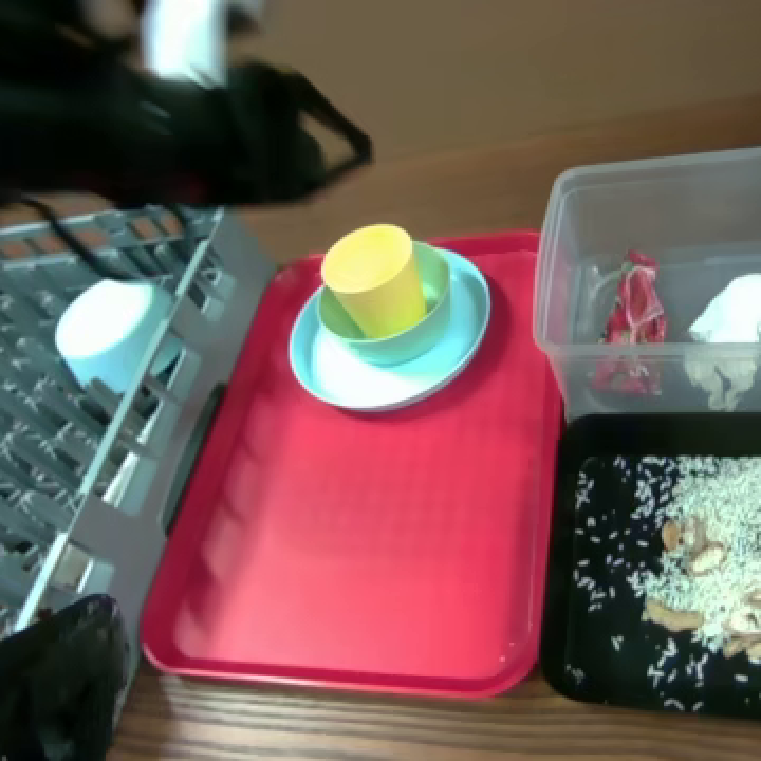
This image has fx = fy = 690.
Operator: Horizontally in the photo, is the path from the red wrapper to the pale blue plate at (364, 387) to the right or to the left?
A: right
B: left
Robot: B: left
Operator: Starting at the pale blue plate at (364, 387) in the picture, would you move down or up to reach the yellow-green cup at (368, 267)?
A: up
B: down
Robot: A: up
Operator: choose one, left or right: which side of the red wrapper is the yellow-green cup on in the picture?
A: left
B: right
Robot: A: left
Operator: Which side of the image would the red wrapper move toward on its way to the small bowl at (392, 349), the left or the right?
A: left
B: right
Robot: A: left
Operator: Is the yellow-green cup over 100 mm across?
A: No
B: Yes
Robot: A: No
